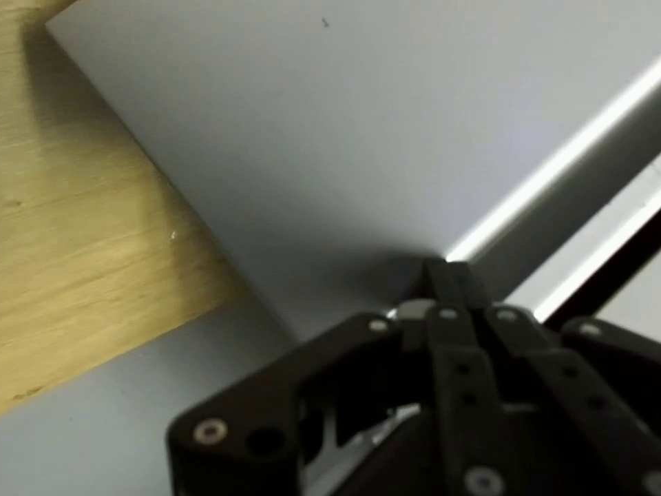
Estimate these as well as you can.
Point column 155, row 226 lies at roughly 518mm from the camera.
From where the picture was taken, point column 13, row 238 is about 433mm away.
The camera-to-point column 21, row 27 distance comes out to 339mm.
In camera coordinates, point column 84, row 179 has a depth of 438mm.
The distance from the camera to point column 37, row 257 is 458mm.
